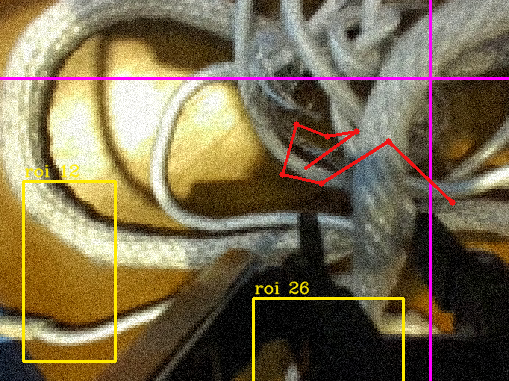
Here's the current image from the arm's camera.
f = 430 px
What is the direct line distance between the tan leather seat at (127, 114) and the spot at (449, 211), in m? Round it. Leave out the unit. 0.13
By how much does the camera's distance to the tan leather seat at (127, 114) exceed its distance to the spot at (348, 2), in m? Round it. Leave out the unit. 0.03
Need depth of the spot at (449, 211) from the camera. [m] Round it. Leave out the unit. 0.16
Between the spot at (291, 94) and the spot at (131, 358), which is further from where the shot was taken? spot at (291, 94)
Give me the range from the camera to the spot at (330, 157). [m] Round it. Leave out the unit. 0.17
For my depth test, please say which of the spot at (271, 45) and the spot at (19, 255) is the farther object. spot at (19, 255)
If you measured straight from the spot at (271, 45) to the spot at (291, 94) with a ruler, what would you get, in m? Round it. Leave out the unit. 0.02
